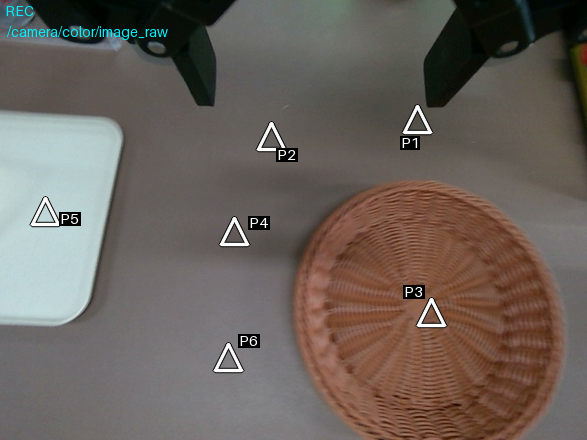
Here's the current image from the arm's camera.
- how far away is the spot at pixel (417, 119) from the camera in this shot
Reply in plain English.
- The camera depth at the spot at pixel (417, 119) is 519 mm.
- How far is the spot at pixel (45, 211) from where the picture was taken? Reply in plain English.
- Looking through the camera, the spot at pixel (45, 211) is about 441 mm away.
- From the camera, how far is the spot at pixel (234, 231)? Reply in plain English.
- The camera sees the spot at pixel (234, 231) at a depth of 450 mm.
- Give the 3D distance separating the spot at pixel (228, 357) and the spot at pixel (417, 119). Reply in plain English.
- The actual distance between the spot at pixel (228, 357) and the spot at pixel (417, 119) is close to 412 mm.
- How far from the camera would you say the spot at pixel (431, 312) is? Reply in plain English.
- The distance from the camera to the spot at pixel (431, 312) is 423 mm.
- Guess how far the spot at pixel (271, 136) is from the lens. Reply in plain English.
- From the viewpoint of this photo, the spot at pixel (271, 136) is 496 mm away.
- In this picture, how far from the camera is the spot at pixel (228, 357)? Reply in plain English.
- The spot at pixel (228, 357) lies at roughly 404 mm from the camera.
